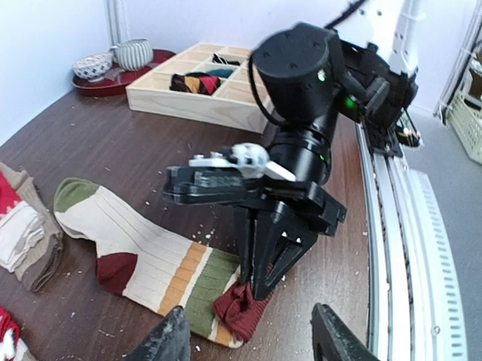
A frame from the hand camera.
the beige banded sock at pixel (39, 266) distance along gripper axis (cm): 8
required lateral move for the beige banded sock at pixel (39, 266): left
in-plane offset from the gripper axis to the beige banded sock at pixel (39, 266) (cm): 23 left, then 8 down
